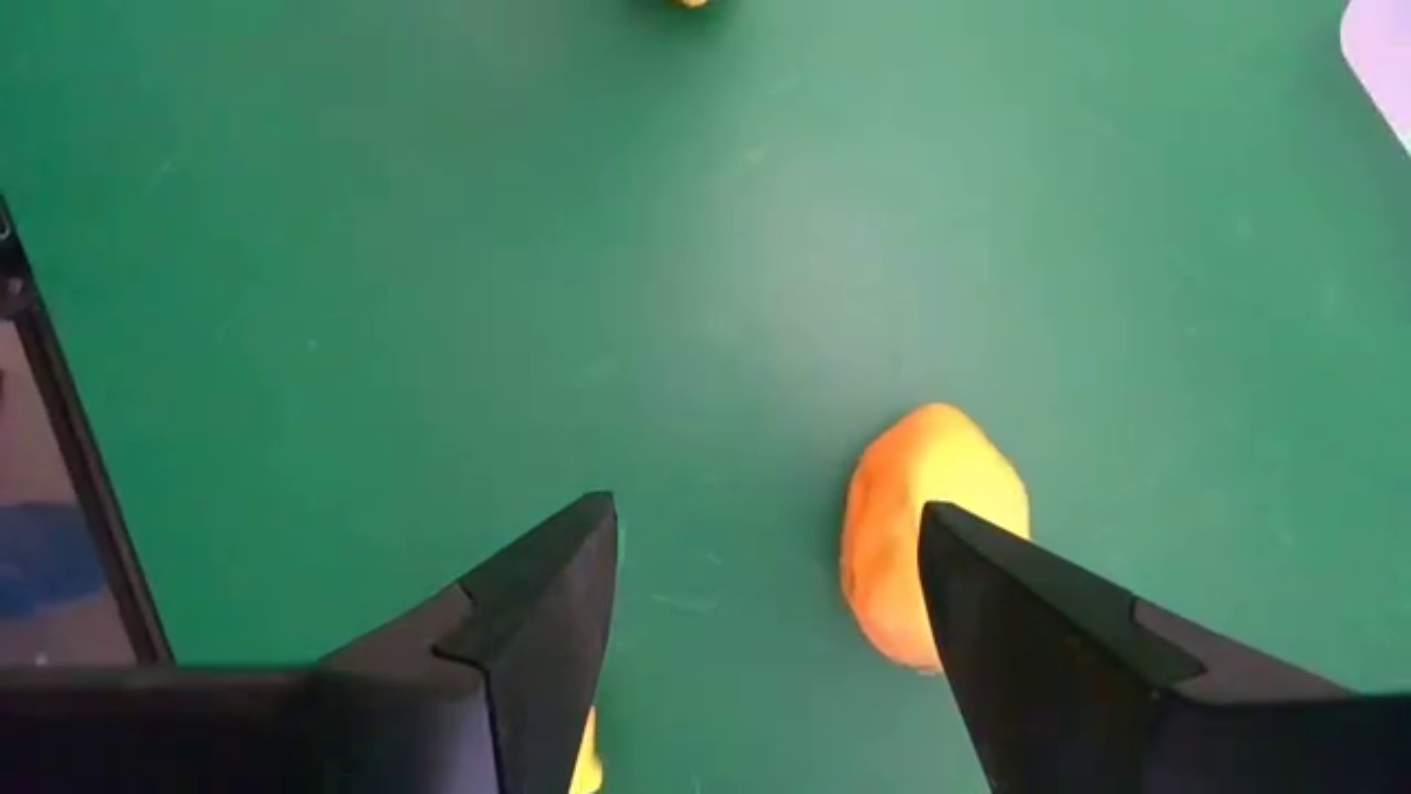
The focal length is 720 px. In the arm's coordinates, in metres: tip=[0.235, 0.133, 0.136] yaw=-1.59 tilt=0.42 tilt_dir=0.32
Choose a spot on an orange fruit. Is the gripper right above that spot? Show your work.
Orange fruit: at (933, 462)
Spot straight below the gripper: (799, 468)
Gap right in the image ≈ 0.038 m
Gap up in the image ≈ 0.005 m
Image right, in the arm's axes = (cos(yaw), sin(yaw)) = (cos(-1.59), sin(-1.59)) = (-0.019, -1.000)
Image up, in the arm's axes = (-sin(yaw), cos(yaw)) = (1.000, -0.019)
Move = gap right × image right + gap up × image up = 0.038 × (-0.019, -1.000) + 0.005 × (1.000, -0.019) = (0.004, -0.038) m
Target = tip + move = (0.235, 0.133) + (0.004, -0.038) = (0.239, 0.095) m
Length of the move = √(0.004² + (-0.038)²) = 0.038 m
Lined up (within 0.02 m)? 0.038 ≥ 0.02, so no
